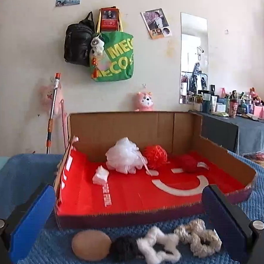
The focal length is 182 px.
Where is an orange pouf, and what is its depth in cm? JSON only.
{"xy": [156, 156], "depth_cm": 43.7}
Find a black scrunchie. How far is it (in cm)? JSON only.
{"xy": [126, 249], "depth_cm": 19.3}
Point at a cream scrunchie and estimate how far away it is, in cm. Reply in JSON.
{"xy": [199, 237], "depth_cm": 20.7}
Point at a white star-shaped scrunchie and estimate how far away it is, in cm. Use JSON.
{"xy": [160, 246], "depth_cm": 21.5}
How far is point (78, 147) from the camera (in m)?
0.47
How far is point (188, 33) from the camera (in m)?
1.43
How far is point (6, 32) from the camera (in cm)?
115.0
